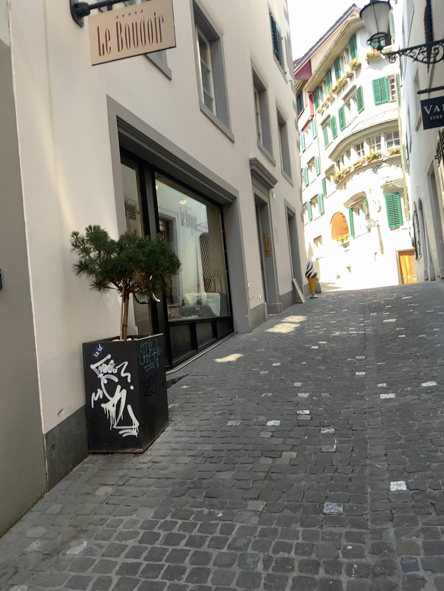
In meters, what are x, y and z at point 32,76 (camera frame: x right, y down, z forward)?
(-1.22, -1.40, 3.18)

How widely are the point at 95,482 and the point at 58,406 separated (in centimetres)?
52

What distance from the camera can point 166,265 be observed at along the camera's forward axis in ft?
11.6

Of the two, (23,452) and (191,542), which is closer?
(191,542)

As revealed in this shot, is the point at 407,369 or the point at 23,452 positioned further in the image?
the point at 407,369

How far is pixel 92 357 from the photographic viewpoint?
343 cm

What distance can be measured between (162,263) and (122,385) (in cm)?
89

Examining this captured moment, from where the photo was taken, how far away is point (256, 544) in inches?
83.8

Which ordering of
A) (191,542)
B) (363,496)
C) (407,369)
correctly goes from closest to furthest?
(191,542) < (363,496) < (407,369)

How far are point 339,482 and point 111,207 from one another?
2.71 m

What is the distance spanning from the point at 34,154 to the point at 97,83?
134cm

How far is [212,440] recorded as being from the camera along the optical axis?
3.37 meters

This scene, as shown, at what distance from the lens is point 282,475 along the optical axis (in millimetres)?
2752

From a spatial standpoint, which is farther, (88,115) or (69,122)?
(88,115)

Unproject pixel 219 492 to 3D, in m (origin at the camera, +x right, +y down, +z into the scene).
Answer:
(-0.02, 1.06, 2.64)

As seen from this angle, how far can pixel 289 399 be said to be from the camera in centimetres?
408

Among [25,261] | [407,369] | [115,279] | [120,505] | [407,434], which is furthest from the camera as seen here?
[407,369]

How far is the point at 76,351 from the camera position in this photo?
3412 mm

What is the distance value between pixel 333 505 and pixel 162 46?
3450mm

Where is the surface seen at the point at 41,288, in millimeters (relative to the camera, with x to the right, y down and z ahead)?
(-1117, -32, 3047)

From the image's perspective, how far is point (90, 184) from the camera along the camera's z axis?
12.7 ft

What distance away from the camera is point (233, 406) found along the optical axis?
4.05 metres

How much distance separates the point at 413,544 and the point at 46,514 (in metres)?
1.81
